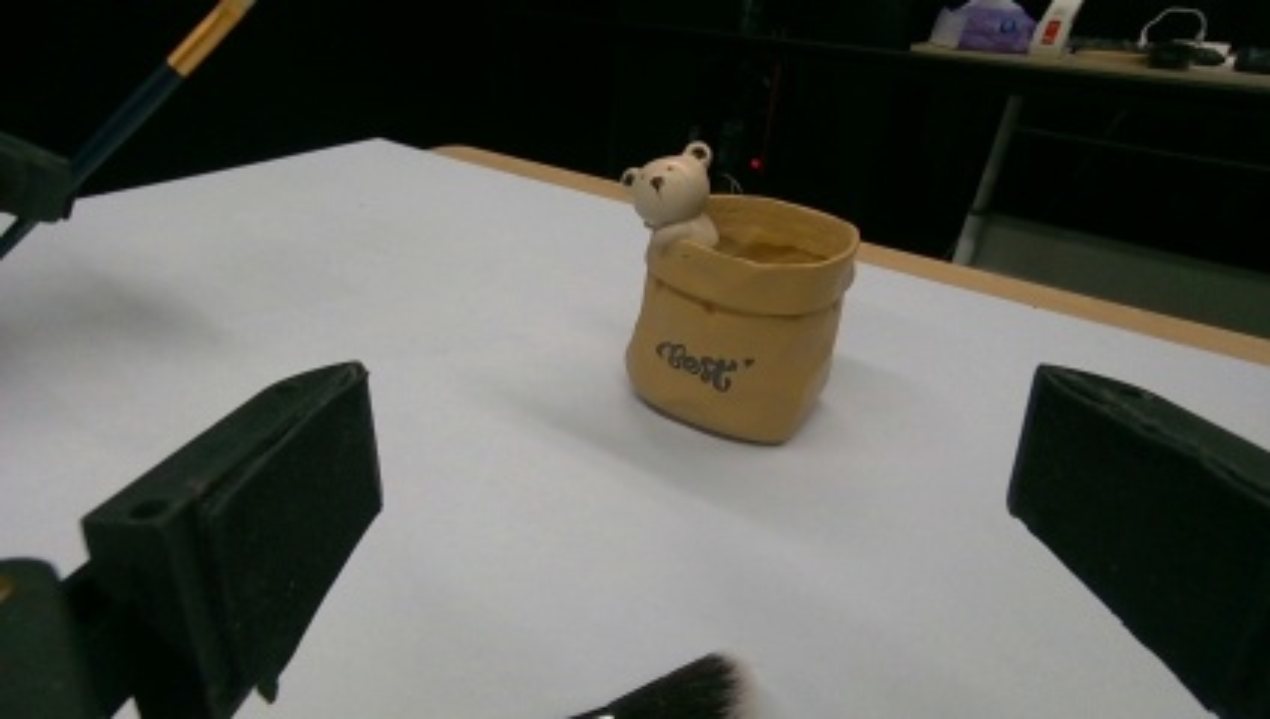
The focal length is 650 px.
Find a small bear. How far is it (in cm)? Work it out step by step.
Pixel: (669, 187)
Endpoints: (665, 156), (671, 240)
Size in the image = sqrt((671 - 665)**2 + (240 - 156)**2) = 84 px
Actual size ~ 2.9 cm
Depth = focal length * actual size / size in the image = 650 * 2.9 / 84 = 22.4 cm
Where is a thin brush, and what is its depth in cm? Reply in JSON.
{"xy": [708, 690], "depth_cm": 14.8}
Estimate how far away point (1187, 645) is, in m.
0.064
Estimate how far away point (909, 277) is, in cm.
41.1
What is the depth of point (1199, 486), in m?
0.062
